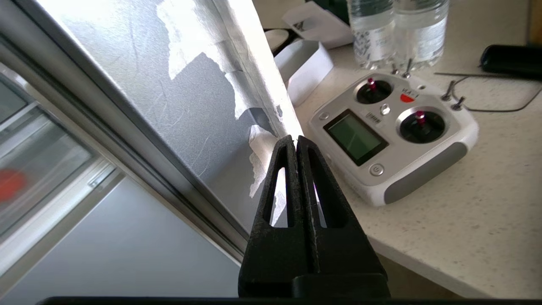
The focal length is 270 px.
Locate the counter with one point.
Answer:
(465, 237)

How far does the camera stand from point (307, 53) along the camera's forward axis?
0.530 metres

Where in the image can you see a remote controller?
(392, 135)

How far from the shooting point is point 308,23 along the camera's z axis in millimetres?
572

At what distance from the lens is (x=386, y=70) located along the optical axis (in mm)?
447

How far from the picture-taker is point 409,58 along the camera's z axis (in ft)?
1.367
